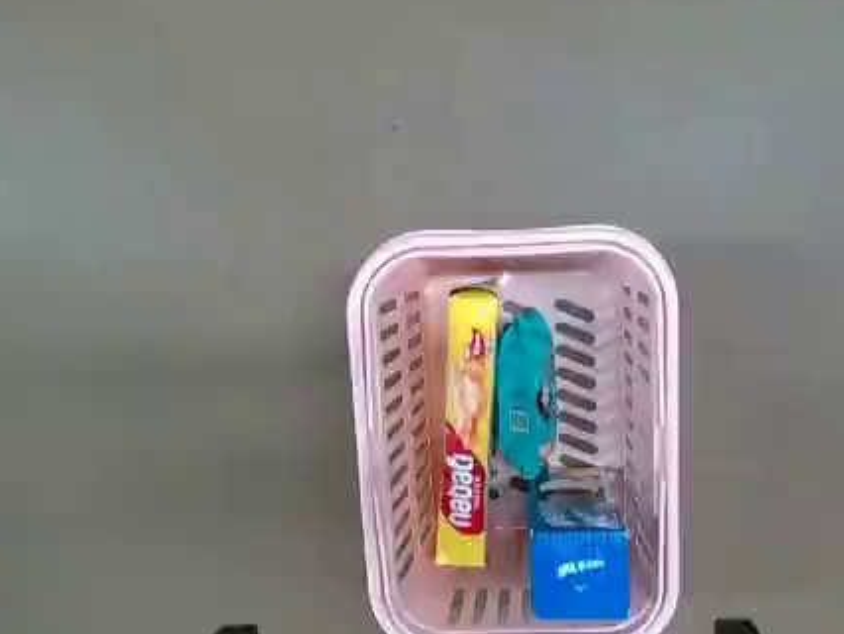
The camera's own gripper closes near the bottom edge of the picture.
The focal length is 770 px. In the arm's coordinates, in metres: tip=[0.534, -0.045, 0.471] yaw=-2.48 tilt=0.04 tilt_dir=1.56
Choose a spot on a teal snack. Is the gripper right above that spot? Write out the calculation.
Teal snack: at (524, 359)
Spot straight below the gripper: (543, 347)
Gap right in the image ≈ -0.014 m
Gap up in the image ≈ -0.008 m
Image right, in the arm's axes = (cos(yaw), sin(yaw)) = (cos(-2.48), sin(-2.48)) = (-0.789, -0.614)
Image up, in the arm's axes = (-sin(yaw), cos(yaw)) = (0.614, -0.789)
Move = gap right * image right + gap up * image up = -0.014 * (-0.789, -0.614) + (-0.008) * (0.614, -0.789) = (0.006, 0.015) m
New position = tip + move = (0.534, -0.045) + (0.006, 0.015) = (0.540, -0.030) m
Distance to move = sqrt(0.006^2 + 0.015^2) = 0.016 m
Lined up (within 0.02 m)? 0.016 < 0.02, so yes
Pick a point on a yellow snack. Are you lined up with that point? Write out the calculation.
Yellow snack: at (470, 306)
Spot straight below the gripper: (543, 347)
Gap right in the image ≈ -0.047 m
Gap up in the image ≈ 0.035 m
Image right, in the arm's axes = (cos(yaw), sin(yaw)) = (cos(-2.48), sin(-2.48)) = (-0.789, -0.614)
Image up, in the arm's axes = (-sin(yaw), cos(yaw)) = (0.614, -0.789)
Move = gap right * image right + gap up * image up = -0.047 * (-0.789, -0.614) + 0.035 * (0.614, -0.789) = (0.059, 0.001) m
New position = tip + move = (0.534, -0.045) + (0.059, 0.001) = (0.593, -0.044) m
Distance to move = sqrt(0.059^2 + 0.001^2) = 0.059 m
Lined up (within 0.02 m)? 0.059 >= 0.02, so no
